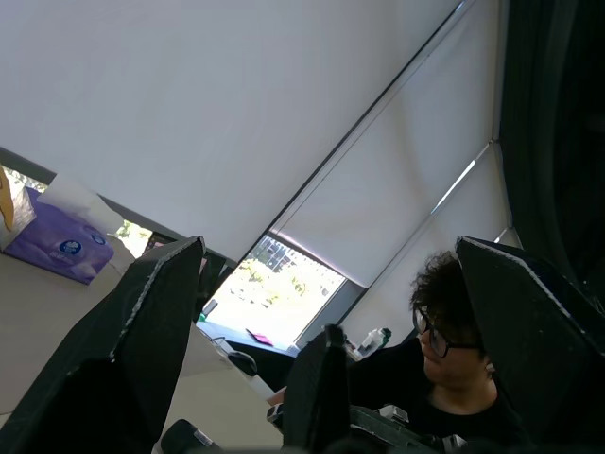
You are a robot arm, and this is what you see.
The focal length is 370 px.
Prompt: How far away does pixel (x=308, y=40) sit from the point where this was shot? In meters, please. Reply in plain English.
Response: The depth of pixel (x=308, y=40) is 0.981 m.

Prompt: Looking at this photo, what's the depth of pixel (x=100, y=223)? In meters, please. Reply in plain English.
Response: Pixel (x=100, y=223) appears at a camera distance of 0.513 m.

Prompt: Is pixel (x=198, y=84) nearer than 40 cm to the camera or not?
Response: No.

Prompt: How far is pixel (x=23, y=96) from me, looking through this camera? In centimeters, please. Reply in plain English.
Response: In this image, the depth of pixel (x=23, y=96) is roughly 58.8 cm.

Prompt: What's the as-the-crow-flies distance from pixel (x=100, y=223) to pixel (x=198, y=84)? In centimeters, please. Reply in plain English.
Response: Taking depth into account, pixel (x=100, y=223) and pixel (x=198, y=84) are 46.1 cm apart.

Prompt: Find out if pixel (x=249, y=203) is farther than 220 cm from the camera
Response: No.

